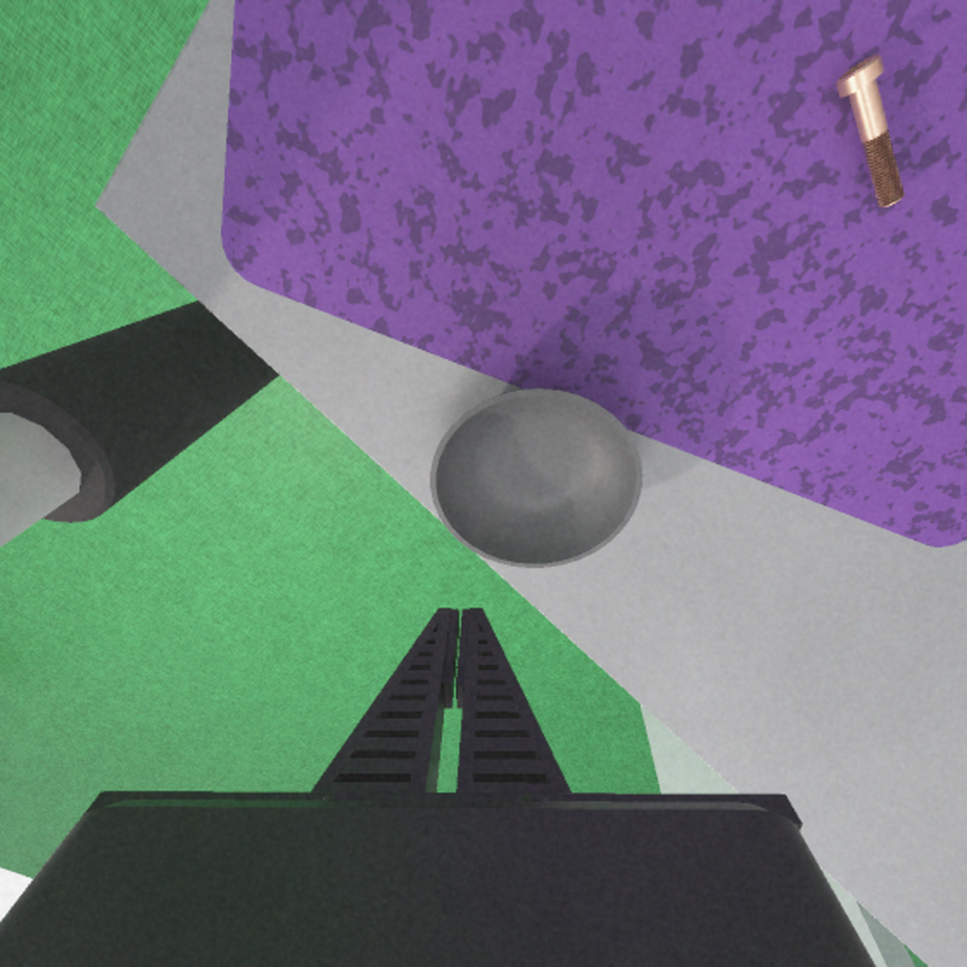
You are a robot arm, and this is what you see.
The in-plane displacement between the gripper axis and the bolt amounts to 14.6 centimetres right and 15.0 centimetres up.
Distance from the fingertips to the bowl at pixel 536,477: 12.6 centimetres.
The lateral move that lines the hand up with the spot at pixel 513,372 is 2.1 centimetres right.
Seen from the wrist camera, the spot at pixel 256,83 is offset from the fingertips by 8.1 centimetres left.
Pointing the fingers straight at the spot at pixel 491,101 calls for a shift of 0.9 centimetres right and 16.3 centimetres up.
Along where the gripper points, the separation between its tips and the spot at pixel 513,372 is 11.6 centimetres.
The bolt lies ahead of the gripper tips, along the gripper axis, by 8.5 centimetres.
